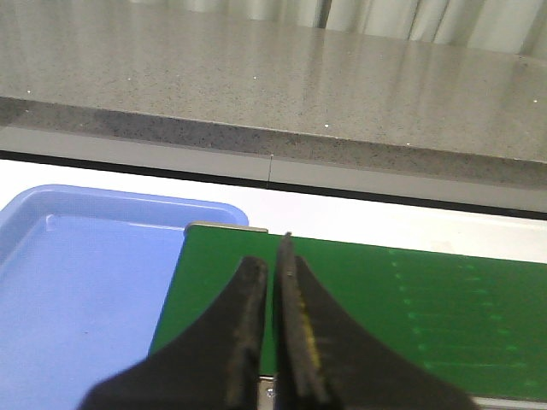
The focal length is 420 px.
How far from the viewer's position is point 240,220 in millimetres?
486

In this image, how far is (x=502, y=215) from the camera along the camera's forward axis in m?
0.609

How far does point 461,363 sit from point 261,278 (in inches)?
10.79

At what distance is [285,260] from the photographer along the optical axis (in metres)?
0.110

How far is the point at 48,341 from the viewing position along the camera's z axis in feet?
1.190

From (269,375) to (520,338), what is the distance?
0.263 meters

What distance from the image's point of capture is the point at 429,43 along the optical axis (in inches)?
42.00

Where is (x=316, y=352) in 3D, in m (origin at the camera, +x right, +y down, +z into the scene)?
(0.007, 0.027, 0.068)

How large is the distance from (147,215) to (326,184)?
247 millimetres

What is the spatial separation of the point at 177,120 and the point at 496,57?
2.797 ft

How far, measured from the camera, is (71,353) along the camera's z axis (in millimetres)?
356

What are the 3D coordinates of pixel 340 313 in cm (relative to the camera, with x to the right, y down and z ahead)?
(1.3, 2.5, 8.4)

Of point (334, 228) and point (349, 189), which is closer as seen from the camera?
point (334, 228)

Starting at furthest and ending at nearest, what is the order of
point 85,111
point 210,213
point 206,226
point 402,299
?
point 85,111 → point 210,213 → point 206,226 → point 402,299

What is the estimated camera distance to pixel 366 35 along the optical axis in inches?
41.95

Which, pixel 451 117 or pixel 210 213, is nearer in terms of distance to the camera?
pixel 210 213

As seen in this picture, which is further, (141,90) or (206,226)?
(141,90)

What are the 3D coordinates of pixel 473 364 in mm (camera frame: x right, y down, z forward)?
(147, 132, 312)

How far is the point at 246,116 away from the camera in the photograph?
0.568 m

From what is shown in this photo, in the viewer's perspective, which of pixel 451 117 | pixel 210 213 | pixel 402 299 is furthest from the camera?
pixel 451 117

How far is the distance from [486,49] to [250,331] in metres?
1.208

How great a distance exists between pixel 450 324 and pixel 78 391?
0.985 ft

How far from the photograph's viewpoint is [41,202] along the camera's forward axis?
48.4 cm
